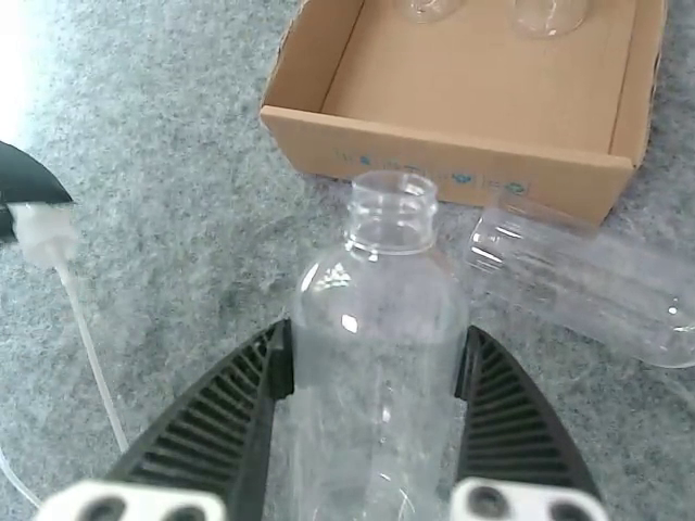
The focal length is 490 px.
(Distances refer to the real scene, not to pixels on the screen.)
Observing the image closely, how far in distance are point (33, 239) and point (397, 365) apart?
0.585 feet

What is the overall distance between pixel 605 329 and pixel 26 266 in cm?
31.1

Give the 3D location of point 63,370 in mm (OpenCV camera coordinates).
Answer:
(-155, 57, 258)

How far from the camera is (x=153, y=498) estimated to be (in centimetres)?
7.4

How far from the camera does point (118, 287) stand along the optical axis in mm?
269

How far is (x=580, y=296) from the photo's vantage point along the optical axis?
0.216 m

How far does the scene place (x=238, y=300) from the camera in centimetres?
25.1

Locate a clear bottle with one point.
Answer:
[379,315]

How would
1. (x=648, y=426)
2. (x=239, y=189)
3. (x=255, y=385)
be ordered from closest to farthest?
(x=255, y=385) < (x=648, y=426) < (x=239, y=189)

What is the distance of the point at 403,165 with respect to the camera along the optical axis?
0.222 meters

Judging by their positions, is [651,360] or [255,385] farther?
[651,360]

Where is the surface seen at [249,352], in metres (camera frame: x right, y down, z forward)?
(-0.026, 0.022, 0.117)

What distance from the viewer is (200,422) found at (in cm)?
9.4

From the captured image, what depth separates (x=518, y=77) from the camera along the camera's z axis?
0.852 ft

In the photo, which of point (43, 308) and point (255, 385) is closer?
point (255, 385)

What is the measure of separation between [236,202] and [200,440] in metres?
0.197

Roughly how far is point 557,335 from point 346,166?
12.5cm

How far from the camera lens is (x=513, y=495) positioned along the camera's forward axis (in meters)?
0.076
